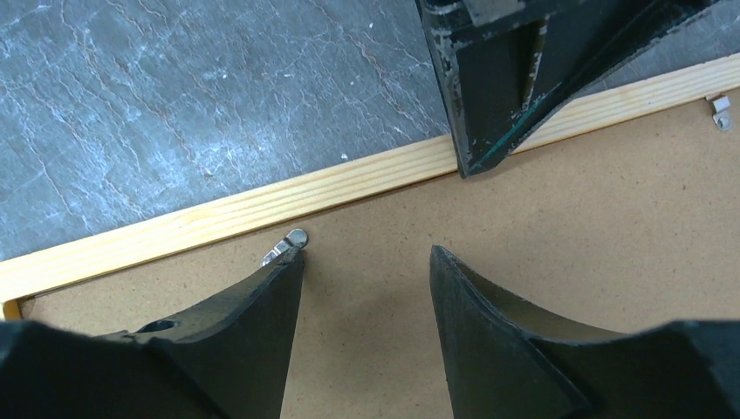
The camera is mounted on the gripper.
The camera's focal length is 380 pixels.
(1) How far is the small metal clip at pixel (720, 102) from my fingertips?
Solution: 18.1 cm
